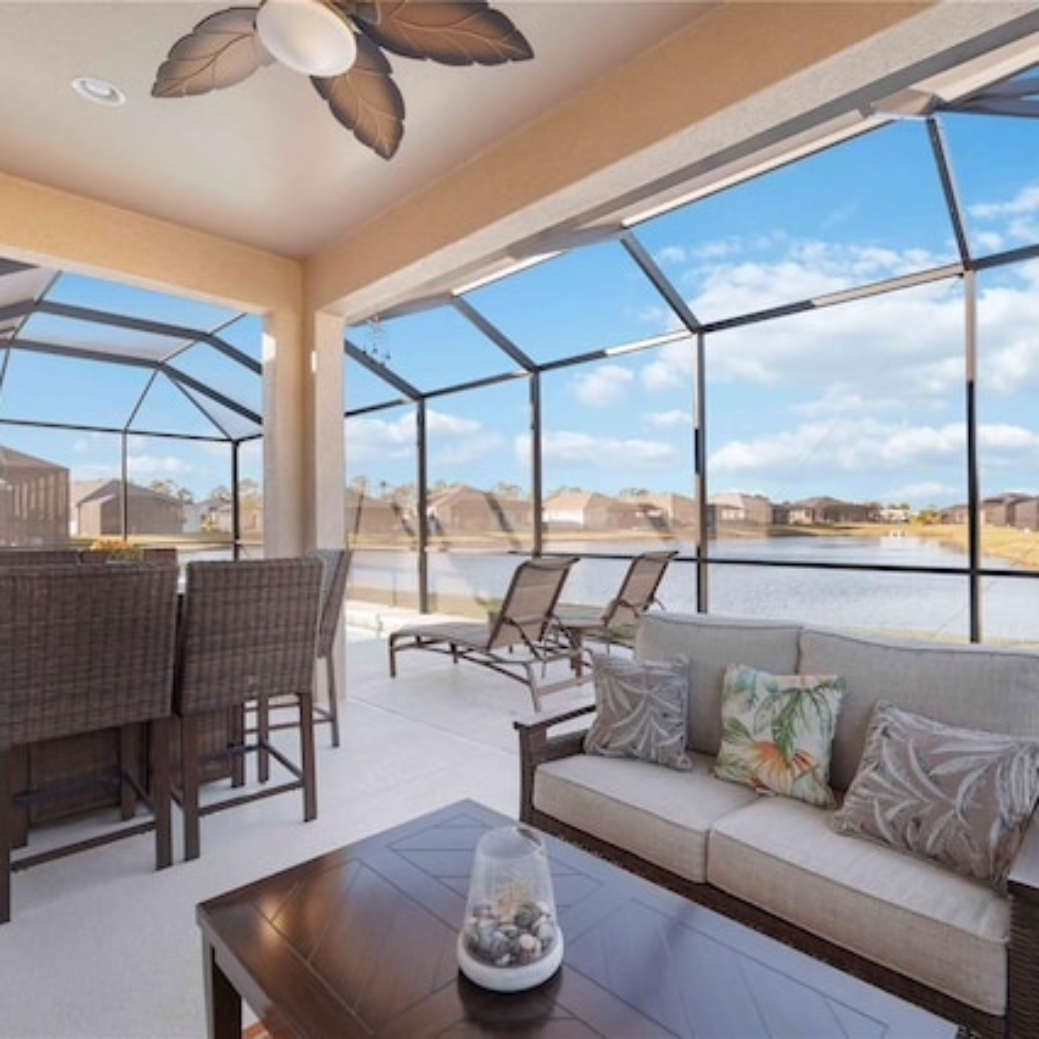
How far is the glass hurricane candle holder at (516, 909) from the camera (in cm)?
121.3
